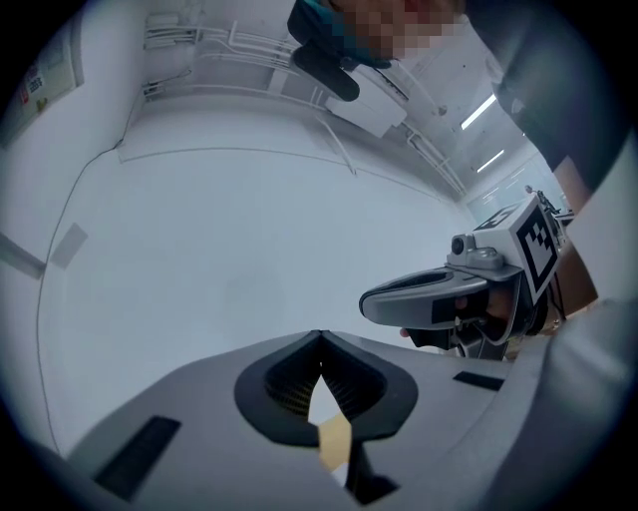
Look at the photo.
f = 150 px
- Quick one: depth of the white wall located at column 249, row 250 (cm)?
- 56.0 centimeters.
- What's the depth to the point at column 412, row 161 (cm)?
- 268.7 centimeters.
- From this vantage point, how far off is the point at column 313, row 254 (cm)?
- 67.9 centimeters.
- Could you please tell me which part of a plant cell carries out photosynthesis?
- The chloroplast.
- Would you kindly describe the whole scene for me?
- The camera looks out over a grey gripper with black jaws at the bottom of the view, towards a plain white wall with pipes and strip lights overhead. On the right, a person with a blurred face is partly visible, along with a grey and black handheld device carrying a cube with black-and-white patterns. A poster or notice hangs at the upper left.
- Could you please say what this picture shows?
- It is a fisheye view from a gripper in a white room, with a person holding another gripper-like device that has a black-and-white marker cube on it.
